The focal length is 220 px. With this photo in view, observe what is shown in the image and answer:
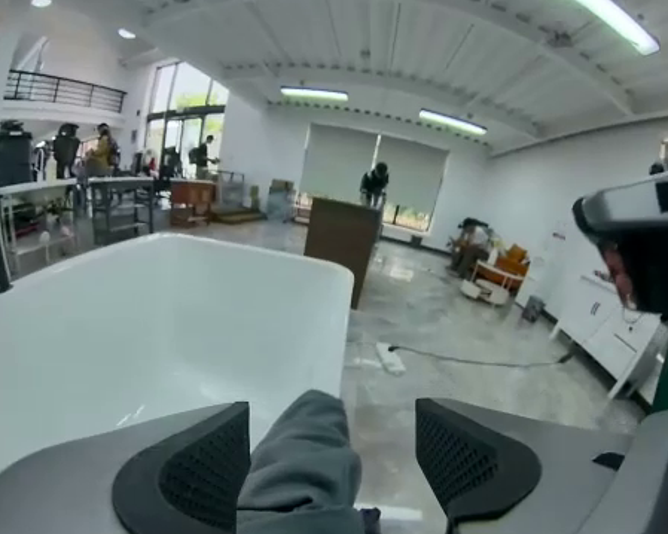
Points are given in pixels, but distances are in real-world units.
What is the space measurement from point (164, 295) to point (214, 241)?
0.26m

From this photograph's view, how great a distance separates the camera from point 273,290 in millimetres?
692

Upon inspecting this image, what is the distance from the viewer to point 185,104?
4105 millimetres

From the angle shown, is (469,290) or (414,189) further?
(414,189)

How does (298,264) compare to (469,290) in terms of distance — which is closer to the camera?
(298,264)

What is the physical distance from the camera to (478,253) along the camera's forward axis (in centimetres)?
302.4

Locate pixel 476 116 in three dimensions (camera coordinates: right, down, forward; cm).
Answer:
(253.6, -278.8, 331.8)

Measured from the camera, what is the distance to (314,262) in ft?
2.27

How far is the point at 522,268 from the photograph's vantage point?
2908mm

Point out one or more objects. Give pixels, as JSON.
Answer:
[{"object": "cloth", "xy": [299, 502]}]

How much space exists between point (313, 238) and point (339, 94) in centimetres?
324.7

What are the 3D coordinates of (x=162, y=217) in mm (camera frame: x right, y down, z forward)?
(-2743, -852, 3128)

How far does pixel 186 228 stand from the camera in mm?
3224

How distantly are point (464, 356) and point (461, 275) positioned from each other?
2.37m

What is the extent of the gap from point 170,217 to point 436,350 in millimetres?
4045

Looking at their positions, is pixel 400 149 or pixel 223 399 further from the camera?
pixel 400 149

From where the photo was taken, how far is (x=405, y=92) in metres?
3.00

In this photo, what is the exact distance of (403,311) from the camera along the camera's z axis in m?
1.80
